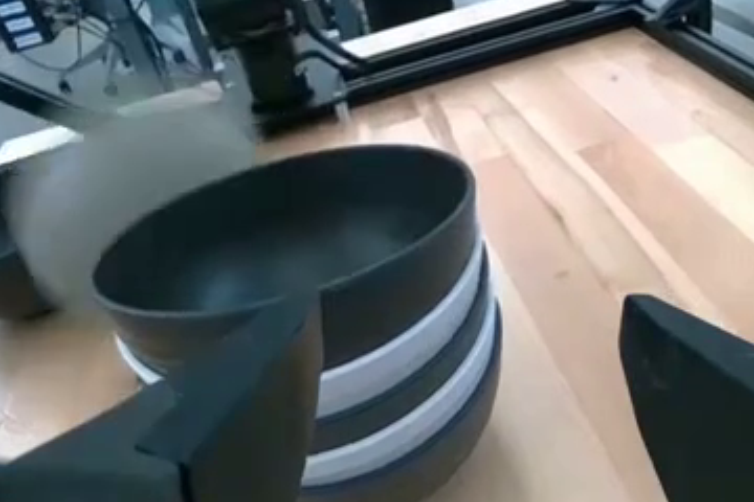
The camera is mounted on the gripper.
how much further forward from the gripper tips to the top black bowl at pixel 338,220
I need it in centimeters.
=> approx. 23.0 centimeters
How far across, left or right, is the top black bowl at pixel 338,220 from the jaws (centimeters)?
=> 5.2 centimeters to the left
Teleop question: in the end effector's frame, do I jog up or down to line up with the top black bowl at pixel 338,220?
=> down
